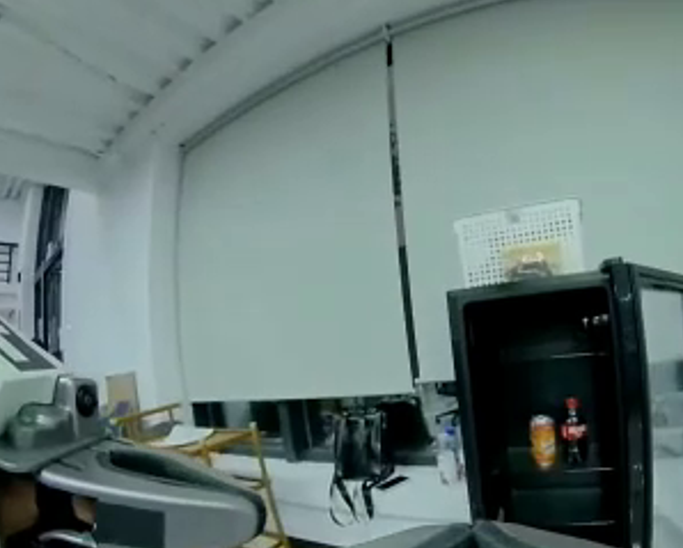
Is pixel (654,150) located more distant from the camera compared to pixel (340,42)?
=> no
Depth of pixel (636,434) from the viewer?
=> 44 cm
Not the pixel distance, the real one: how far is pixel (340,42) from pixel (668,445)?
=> 230 cm
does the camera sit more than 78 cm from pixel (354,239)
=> yes
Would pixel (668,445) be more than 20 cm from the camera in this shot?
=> yes
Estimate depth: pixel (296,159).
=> 195 cm
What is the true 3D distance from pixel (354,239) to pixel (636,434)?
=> 137 cm
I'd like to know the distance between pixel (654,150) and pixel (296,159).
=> 167 cm
